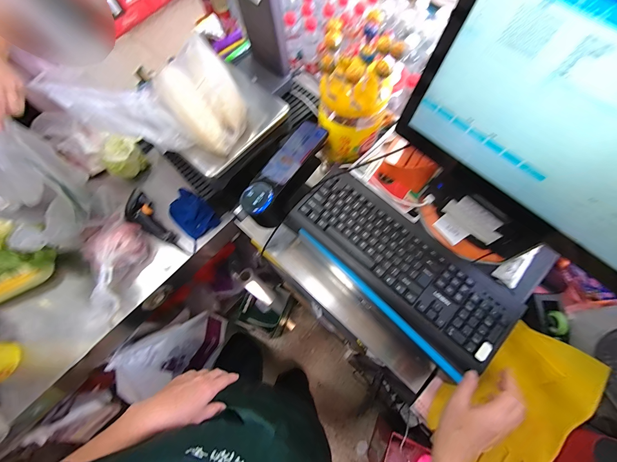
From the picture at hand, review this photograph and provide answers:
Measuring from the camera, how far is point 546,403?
51.2 cm

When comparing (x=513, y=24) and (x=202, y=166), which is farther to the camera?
(x=202, y=166)

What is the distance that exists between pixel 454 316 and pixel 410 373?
318 millimetres

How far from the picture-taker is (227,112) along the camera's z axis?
1.914 feet

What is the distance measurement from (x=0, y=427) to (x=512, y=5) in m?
1.090

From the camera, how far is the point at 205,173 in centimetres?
63.2

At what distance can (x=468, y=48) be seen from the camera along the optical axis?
32.3 cm

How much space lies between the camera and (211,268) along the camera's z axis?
38.25 inches

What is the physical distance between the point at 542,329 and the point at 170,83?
0.899m

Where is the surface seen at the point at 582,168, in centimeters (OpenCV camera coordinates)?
(30.4, -6.9, 31.1)

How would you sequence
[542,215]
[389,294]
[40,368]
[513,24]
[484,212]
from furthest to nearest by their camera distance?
[40,368] > [389,294] > [484,212] > [542,215] > [513,24]

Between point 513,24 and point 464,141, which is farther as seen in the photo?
point 464,141

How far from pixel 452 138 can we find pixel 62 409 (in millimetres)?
1145

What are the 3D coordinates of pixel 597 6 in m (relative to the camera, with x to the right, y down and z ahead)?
(0.249, -0.194, 0.242)

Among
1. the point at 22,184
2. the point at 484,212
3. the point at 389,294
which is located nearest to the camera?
the point at 484,212

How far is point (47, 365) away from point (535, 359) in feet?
3.496

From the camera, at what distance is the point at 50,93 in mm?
495

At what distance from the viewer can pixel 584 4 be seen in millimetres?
246

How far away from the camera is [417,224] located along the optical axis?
0.583 meters

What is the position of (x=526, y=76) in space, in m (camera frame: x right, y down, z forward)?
(0.235, -0.166, 0.302)

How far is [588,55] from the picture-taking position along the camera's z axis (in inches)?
10.27

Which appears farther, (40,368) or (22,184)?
(40,368)

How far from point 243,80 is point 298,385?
1241 millimetres
